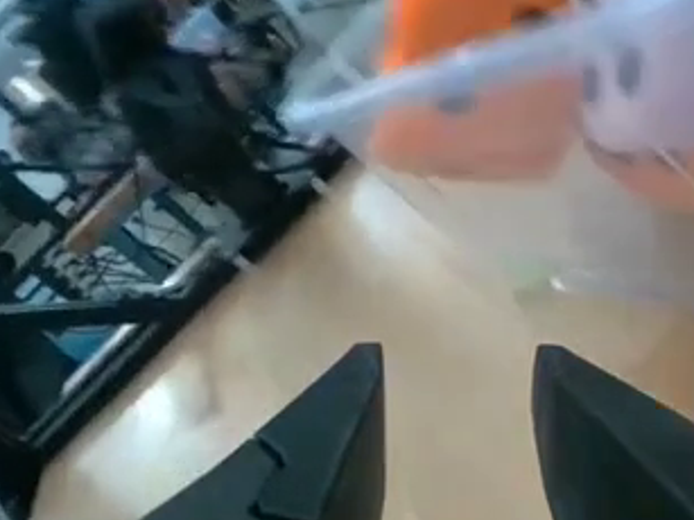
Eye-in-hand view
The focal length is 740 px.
What depth does the camera see pixel x=505, y=437 at? Roughly is fine. Reply in plain English.
Answer:
32 centimeters from the camera.
Out of pixel x=87, y=252 and pixel x=211, y=451, which is closer in? Reply in plain English.
Answer:
Pixel x=211, y=451 is the nearer one.
Is pixel x=509, y=453 less than 16 centimeters from the camera?
Answer:
no
Where along the depth axis is pixel x=50, y=448, counting from the camera? Roughly is fine. Reply in plain English.
Answer:
76 centimeters from the camera.
I'm checking: pixel x=227, y=286 further than 36 centimeters from the camera?
Answer:
yes
In the actual world, pixel x=87, y=252 is how far from pixel x=509, y=453? Roughly is fine. Reply in plain English.
Answer:
Close to 185 centimeters.
